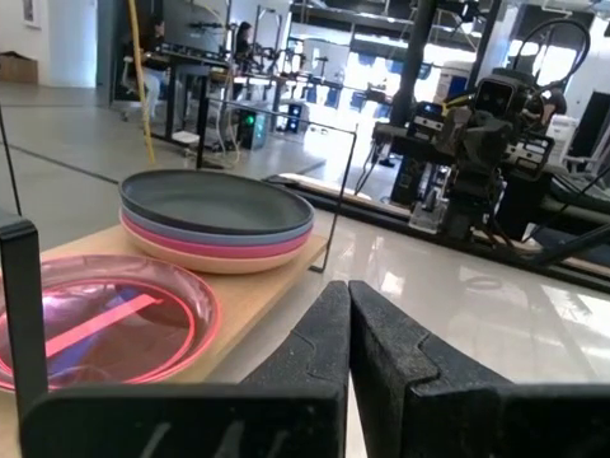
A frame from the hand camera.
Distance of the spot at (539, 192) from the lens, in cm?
It's 95.4 cm away.
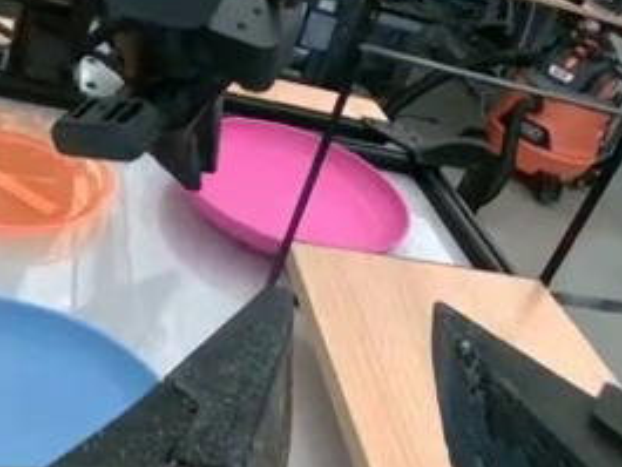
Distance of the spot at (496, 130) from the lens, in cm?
It's 290.8 cm away.
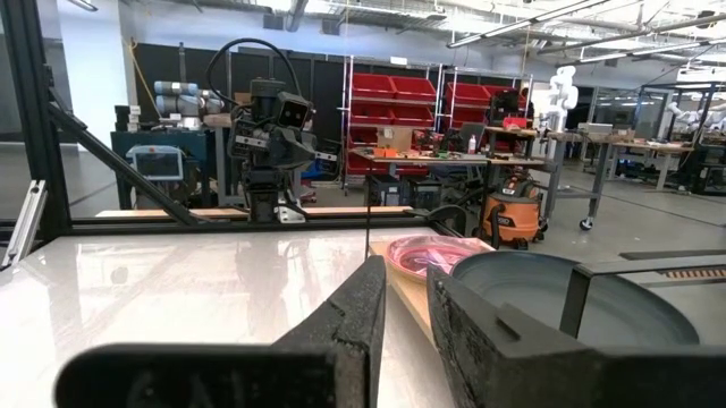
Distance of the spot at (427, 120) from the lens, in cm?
It's 383.5 cm away.
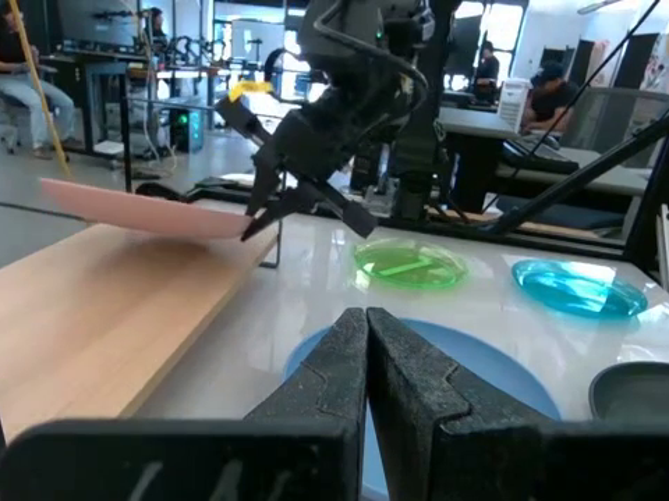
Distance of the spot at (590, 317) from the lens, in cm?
It's 53.0 cm away.
